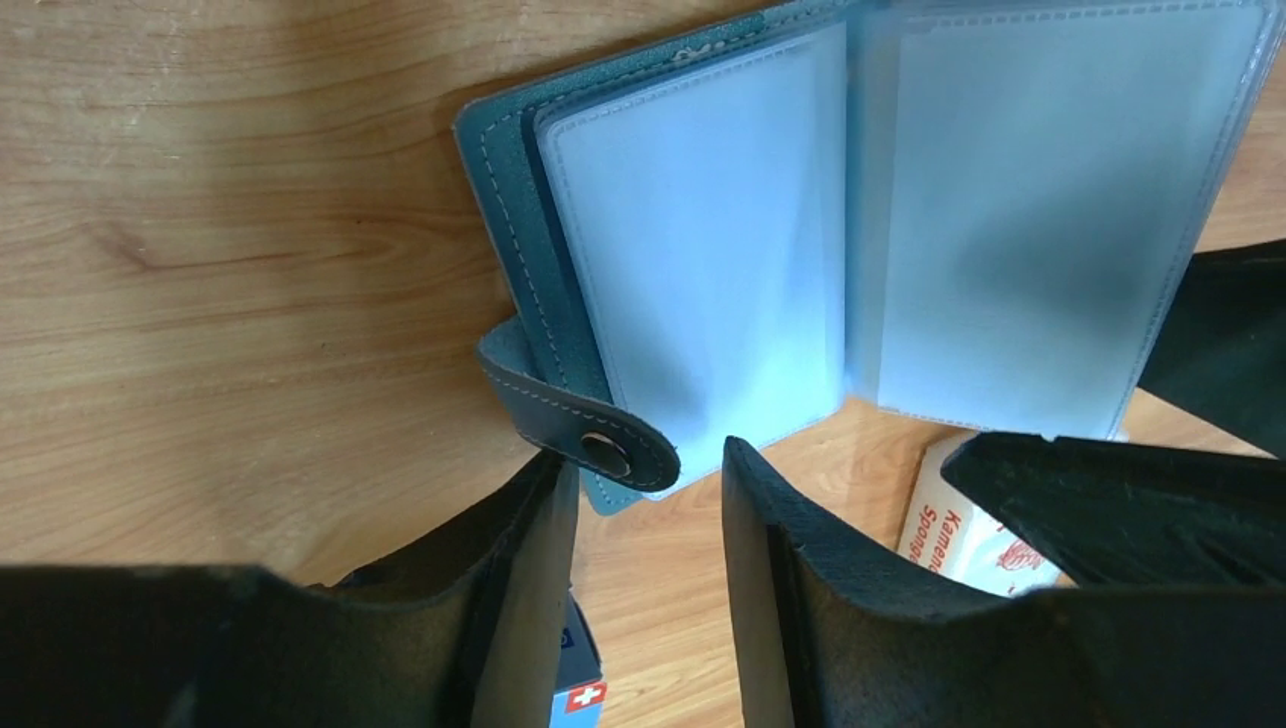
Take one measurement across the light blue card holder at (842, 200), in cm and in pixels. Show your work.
Actual size: about 12.6 cm
Opposite edges: (511, 286), (1221, 179)
Size in pixels = sqrt((1221 - 511)^2 + (286 - 179)^2) = 718 px
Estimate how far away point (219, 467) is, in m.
0.123
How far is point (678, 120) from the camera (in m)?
0.111
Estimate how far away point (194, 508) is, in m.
0.125
